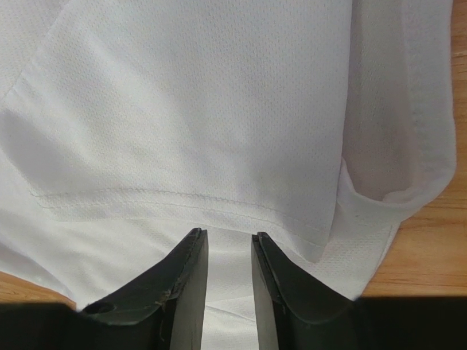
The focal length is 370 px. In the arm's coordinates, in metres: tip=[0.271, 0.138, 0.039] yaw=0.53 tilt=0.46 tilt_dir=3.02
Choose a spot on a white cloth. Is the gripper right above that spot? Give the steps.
White cloth: at (234, 112)
Where the gripper would land: (248, 200)
Offset right in the picture ~ -0.007 m
Offset up in the picture ~ 0.042 m
Picture right, in the arm's axes = (cos(yaw), sin(yaw)) = (cos(0.53), sin(0.53)) = (0.863, 0.506)
Picture up, in the arm's axes = (-sin(yaw), cos(yaw)) = (-0.506, 0.863)
Move = offset right * picture right + offset up * picture up = -0.007 * (0.863, 0.506) + 0.042 * (-0.506, 0.863) = (-0.027, 0.033) m
Target = tip + move = (0.271, 0.138) + (-0.027, 0.033) = (0.244, 0.171) m
Length of the move = sqrt((-0.027)**2 + 0.033**2) = 0.043 m
Lined up (within 0.02 m)? 0.043 >= 0.02, so no
